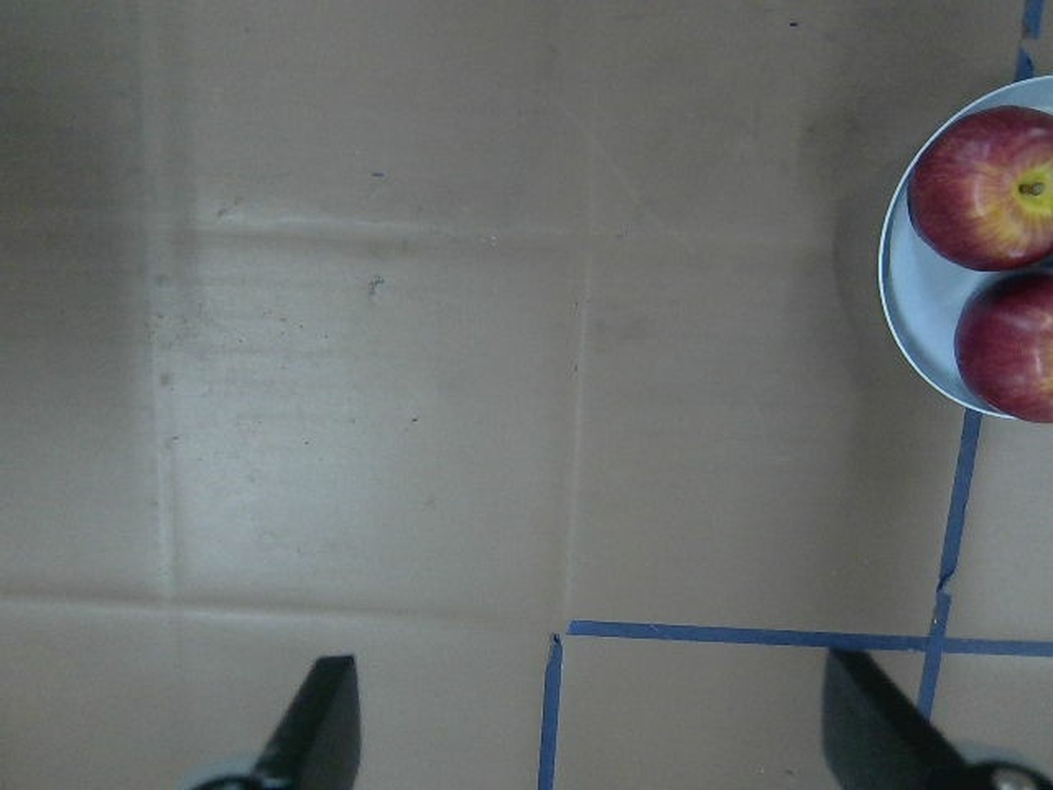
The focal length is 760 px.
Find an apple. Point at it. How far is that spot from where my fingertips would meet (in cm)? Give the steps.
Where the fingertips would meet: pixel (586, 672), depth ≈ 16.0 cm
Apple: pixel (981, 181), depth ≈ 35.5 cm
Ahead = object depth - fingertip depth = 35.5 - 16.0 = 19.5 cm
Right of the fingertips ≈ 19.9 cm
Down from the fingertips ≈ -15.9 cm
Distance = √(ahead² + right² + down²) = √(19.5² + 19.9² + (-15.9)²) = 32.1 cm
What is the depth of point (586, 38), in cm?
41.0
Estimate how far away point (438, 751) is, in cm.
49.4
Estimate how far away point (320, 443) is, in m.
0.46
